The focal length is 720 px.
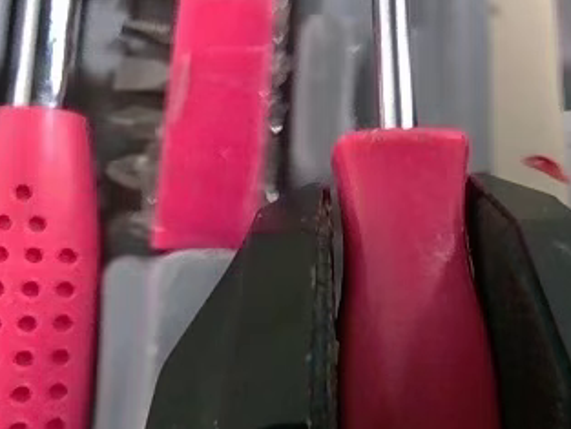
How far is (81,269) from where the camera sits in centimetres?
10.9

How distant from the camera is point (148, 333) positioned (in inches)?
4.35

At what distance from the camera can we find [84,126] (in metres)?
0.113

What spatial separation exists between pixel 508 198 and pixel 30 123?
70 millimetres

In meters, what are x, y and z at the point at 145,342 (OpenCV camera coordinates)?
(-0.021, 0.019, 0.111)

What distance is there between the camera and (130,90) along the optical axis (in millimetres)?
115

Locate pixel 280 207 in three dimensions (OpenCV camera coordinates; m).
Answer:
(-0.001, -0.001, 0.093)

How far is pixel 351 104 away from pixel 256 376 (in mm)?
69

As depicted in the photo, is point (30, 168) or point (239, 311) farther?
point (30, 168)

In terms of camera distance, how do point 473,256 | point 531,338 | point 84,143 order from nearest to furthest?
point 531,338 → point 473,256 → point 84,143

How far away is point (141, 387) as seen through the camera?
0.362 feet

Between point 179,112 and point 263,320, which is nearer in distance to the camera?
point 263,320

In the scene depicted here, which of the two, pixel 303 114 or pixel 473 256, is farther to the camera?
pixel 303 114

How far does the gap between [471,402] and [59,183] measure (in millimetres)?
66

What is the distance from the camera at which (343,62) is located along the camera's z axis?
0.406 feet

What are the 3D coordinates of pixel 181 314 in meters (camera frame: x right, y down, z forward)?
(-0.015, 0.015, 0.110)

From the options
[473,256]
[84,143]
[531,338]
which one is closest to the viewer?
[531,338]

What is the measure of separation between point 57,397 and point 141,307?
17 mm

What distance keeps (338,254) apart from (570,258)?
29 mm

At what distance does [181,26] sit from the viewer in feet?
0.377

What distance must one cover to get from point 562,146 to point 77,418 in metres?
0.104

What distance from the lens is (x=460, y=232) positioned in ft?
0.288

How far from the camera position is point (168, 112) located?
114 millimetres
